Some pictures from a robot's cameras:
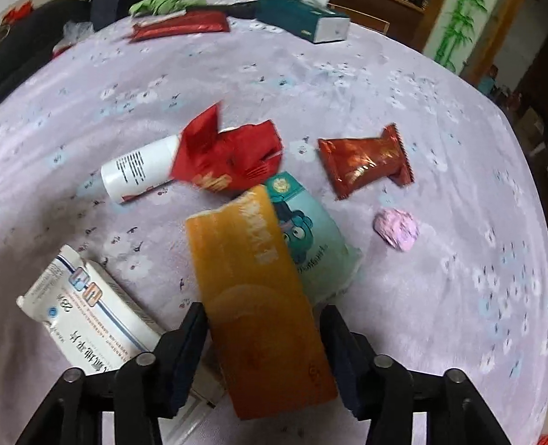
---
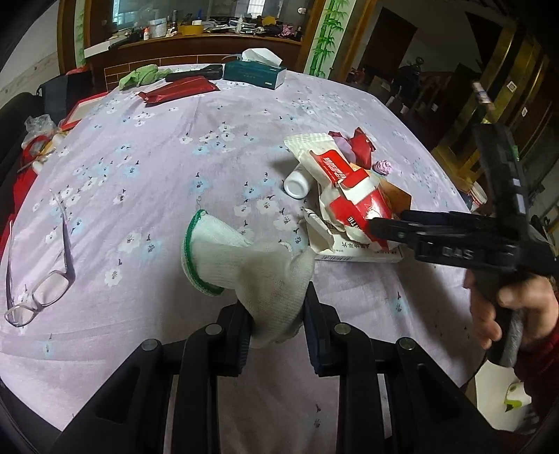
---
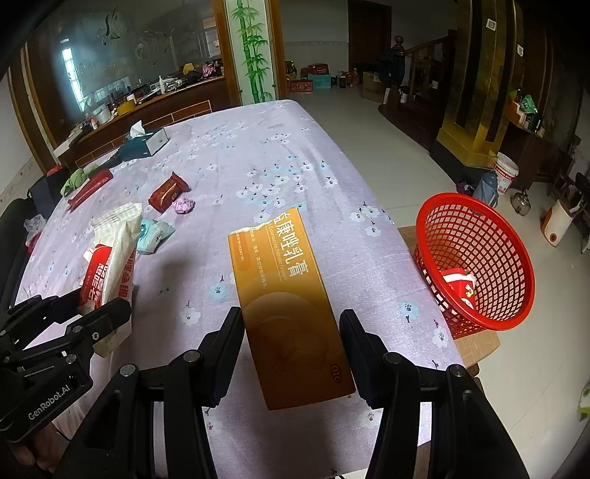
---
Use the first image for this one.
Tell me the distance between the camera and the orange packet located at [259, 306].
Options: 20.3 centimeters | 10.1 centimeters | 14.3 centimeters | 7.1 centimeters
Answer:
10.1 centimeters
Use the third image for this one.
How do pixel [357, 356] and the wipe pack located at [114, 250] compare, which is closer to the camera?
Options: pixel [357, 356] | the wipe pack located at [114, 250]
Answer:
pixel [357, 356]
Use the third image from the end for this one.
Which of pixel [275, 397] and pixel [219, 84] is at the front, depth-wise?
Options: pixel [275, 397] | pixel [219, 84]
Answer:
pixel [275, 397]
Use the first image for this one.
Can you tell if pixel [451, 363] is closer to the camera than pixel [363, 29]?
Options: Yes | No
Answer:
Yes
